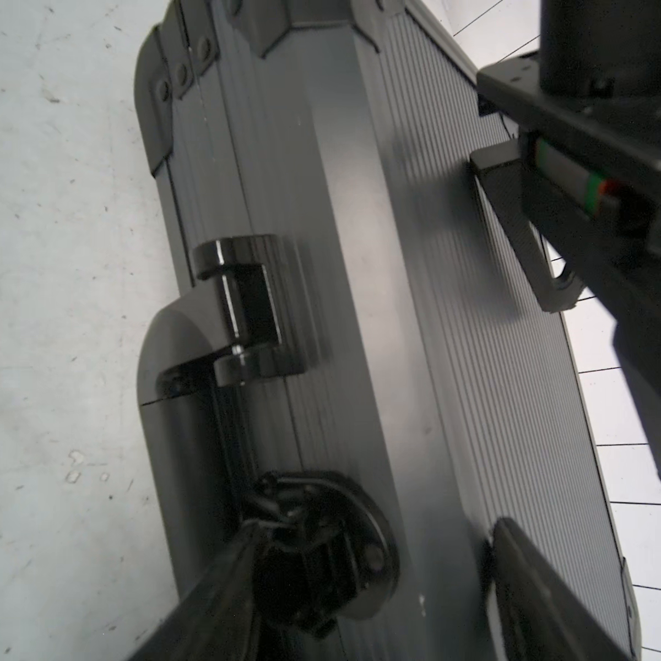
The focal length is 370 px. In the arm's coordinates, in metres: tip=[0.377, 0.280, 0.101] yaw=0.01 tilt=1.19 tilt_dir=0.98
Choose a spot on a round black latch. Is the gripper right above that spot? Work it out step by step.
Round black latch: at (326, 543)
Where the gripper would land: (399, 544)
Gap right in the picture ≈ -0.021 m
Gap up in the picture ≈ 0.001 m
Picture right, in the arm's axes = (cos(yaw), sin(yaw)) = (cos(0.01), sin(0.01)) = (1.000, 0.010)
Picture up, in the arm's axes = (-sin(yaw), cos(yaw)) = (-0.010, 1.000)
Move = gap right * picture right + gap up * picture up = -0.021 * (1.000, 0.010) + 0.001 * (-0.010, 1.000) = (-0.021, 0.001) m
New position = tip + move = (0.377, 0.280) + (-0.021, 0.001) = (0.356, 0.281) m
Length of the move = sqrt((-0.021)^2 + 0.001^2) = 0.021 m
Lined up (within 0.02 m)? 0.021 >= 0.02, so no
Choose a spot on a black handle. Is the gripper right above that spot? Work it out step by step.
Black handle: at (233, 303)
Where the gripper would land: (399, 544)
Gap right in the picture ≈ -0.044 m
Gap up in the picture ≈ 0.052 m
Picture right, in the arm's axes = (cos(yaw), sin(yaw)) = (cos(0.01), sin(0.01)) = (1.000, 0.010)
Picture up, in the arm's axes = (-sin(yaw), cos(yaw)) = (-0.010, 1.000)
Move = gap right * picture right + gap up * picture up = -0.044 * (1.000, 0.010) + 0.052 * (-0.010, 1.000) = (-0.045, 0.052) m
New position = tip + move = (0.377, 0.280) + (-0.045, 0.052) = (0.332, 0.332) m
Length of the move = sqrt((-0.045)^2 + 0.052^2) = 0.069 m
Lined up (within 0.02 m)? 0.069 >= 0.02, so no
